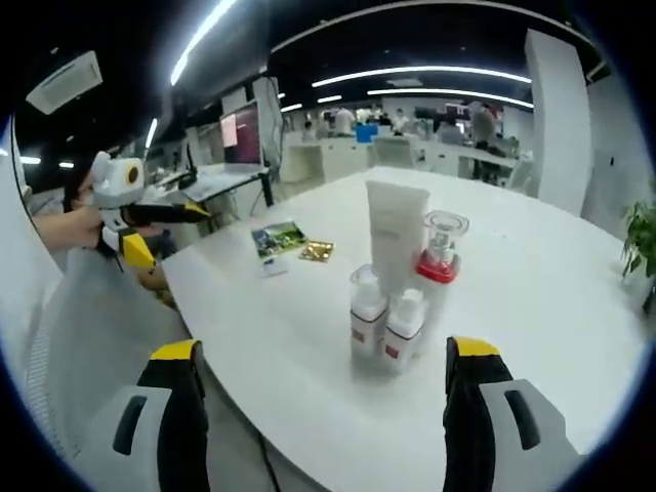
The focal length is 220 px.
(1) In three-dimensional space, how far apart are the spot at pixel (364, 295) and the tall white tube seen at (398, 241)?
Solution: about 5.9 cm
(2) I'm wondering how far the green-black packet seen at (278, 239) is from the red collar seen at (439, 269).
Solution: about 41.4 cm
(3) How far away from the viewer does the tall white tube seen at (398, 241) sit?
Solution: about 19.2 cm
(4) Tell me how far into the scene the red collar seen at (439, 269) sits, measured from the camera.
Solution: about 16.6 cm
